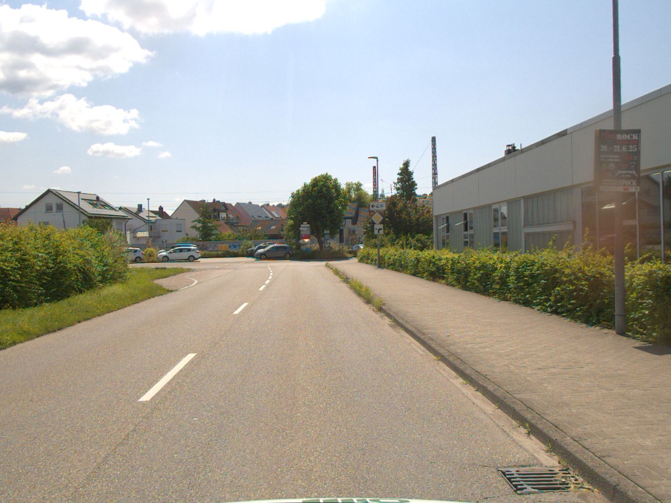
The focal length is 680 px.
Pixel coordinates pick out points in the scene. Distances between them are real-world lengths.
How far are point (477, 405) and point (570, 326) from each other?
494 centimetres

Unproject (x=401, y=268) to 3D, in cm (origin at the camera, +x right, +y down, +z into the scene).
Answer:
(328, 82, 3366)

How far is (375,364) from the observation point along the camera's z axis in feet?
29.5

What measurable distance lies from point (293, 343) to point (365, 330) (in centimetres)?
232

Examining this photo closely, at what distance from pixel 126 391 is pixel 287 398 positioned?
185 cm

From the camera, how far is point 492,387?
7008 millimetres

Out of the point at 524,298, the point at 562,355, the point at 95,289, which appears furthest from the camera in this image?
the point at 95,289

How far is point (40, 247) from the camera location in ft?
62.2

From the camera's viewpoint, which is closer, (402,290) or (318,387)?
(318,387)

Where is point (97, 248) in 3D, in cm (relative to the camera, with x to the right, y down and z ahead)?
(-965, -11, 2718)

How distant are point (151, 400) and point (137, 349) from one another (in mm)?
4087

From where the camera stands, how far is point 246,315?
15357 millimetres

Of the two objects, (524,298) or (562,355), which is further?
(524,298)

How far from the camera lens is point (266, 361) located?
919 centimetres

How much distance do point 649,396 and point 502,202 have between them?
20.3 metres

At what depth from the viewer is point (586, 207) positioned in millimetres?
18274

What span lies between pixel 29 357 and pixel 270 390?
16.7ft

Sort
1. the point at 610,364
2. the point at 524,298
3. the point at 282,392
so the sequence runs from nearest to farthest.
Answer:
1. the point at 282,392
2. the point at 610,364
3. the point at 524,298

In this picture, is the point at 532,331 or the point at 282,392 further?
the point at 532,331

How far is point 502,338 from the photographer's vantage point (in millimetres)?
10196

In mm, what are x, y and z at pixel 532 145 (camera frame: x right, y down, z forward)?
(6372, -3258, 21993)

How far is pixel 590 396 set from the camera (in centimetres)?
637

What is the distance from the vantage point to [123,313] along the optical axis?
58.1 feet
